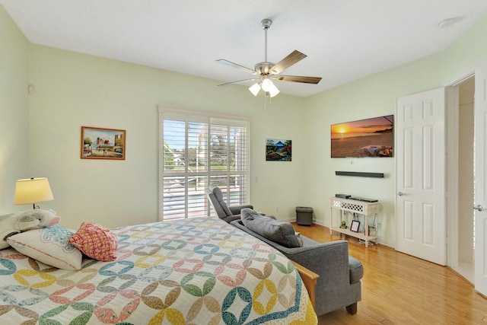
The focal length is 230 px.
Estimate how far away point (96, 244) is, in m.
1.610
